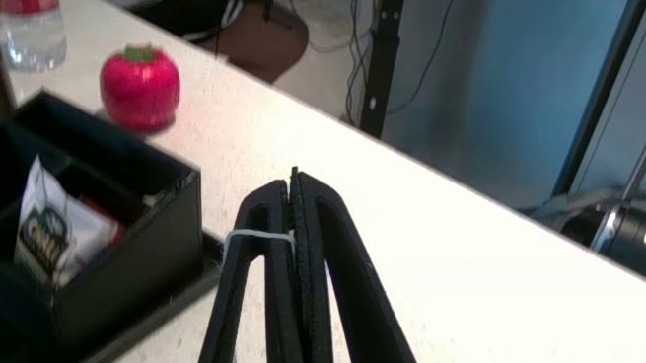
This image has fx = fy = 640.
* **the spot at pixel column 267, row 32/the spot at pixel column 67, row 271 farther from lens:** the spot at pixel column 267, row 32
* **the spot at pixel column 226, row 122/the spot at pixel column 304, row 235 farther from lens:** the spot at pixel column 226, row 122
* **the spot at pixel column 557, row 164/the spot at pixel column 259, row 226 farther from lens:** the spot at pixel column 557, row 164
* **depth to the spot at pixel column 99, row 29:** 79.8 cm
* **the spot at pixel column 67, row 271 to the spot at pixel column 99, row 29 straight line:** 52.4 cm
* **est. distance the spot at pixel column 304, row 235 to the spot at pixel column 557, row 164:** 171.7 cm
* **real distance the spot at pixel column 226, row 122 to the spot at pixel column 259, row 226:** 52.1 cm
